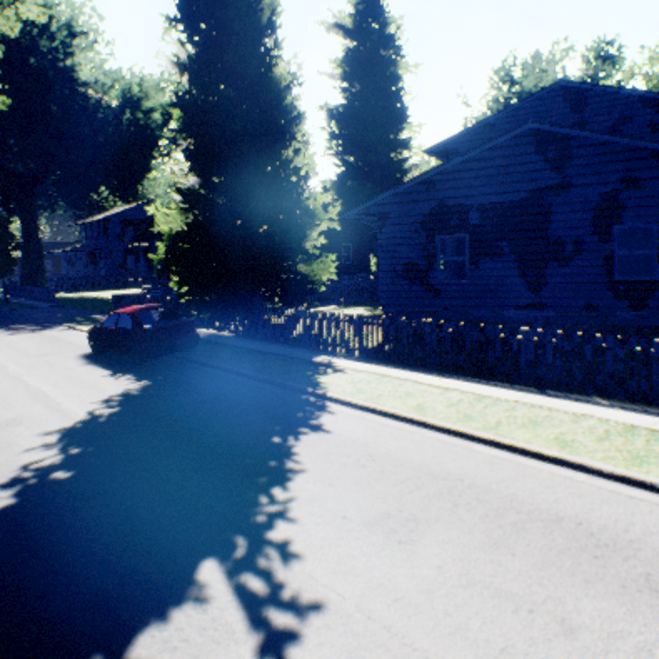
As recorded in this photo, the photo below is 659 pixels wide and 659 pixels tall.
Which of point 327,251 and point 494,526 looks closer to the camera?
point 494,526

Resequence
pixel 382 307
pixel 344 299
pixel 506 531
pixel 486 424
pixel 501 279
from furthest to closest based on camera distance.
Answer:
pixel 344 299, pixel 382 307, pixel 501 279, pixel 486 424, pixel 506 531

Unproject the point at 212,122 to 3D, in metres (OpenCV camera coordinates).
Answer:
(-4.01, -7.08, 17.28)

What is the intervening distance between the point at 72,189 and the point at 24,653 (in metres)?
49.0

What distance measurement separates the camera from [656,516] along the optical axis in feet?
22.3

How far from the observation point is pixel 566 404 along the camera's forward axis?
1071cm

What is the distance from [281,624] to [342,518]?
6.39ft

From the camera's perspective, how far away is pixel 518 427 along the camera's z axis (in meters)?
9.47

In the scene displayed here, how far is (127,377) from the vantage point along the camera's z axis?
14.4 metres

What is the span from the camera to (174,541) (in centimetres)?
623

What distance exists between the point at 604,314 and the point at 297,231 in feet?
32.2

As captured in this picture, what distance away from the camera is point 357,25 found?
138 feet

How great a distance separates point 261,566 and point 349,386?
22.6ft

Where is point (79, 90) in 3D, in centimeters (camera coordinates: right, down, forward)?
(-2145, -2045, 4208)

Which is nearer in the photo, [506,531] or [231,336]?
[506,531]

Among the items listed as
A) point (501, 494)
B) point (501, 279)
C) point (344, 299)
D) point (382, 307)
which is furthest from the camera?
point (344, 299)

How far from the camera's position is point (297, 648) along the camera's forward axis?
4641 mm

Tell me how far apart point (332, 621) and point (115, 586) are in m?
2.21

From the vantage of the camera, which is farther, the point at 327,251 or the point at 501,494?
the point at 327,251

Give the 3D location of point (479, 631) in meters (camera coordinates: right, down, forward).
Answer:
(1.22, 2.49, 4.87)

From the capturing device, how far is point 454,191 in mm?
17524

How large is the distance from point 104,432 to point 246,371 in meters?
4.85

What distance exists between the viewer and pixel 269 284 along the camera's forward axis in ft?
61.4
